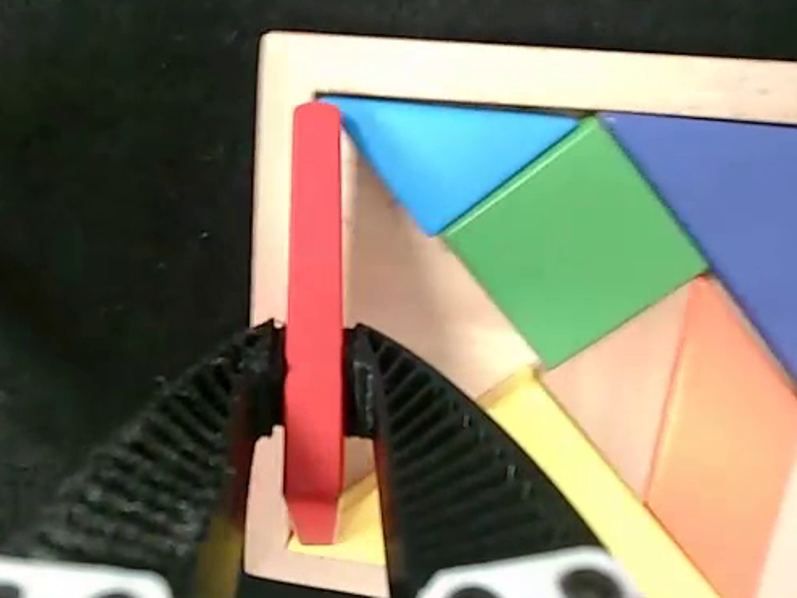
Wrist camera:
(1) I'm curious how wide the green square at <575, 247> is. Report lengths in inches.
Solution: Around 1.5 inches across.
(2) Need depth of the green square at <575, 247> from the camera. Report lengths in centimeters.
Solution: The camera is 14.5 centimeters from the green square at <575, 247>.
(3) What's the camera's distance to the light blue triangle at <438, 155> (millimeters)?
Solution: Maybe 145 millimeters.
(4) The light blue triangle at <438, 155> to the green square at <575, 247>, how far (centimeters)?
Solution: About 3.3 centimeters.
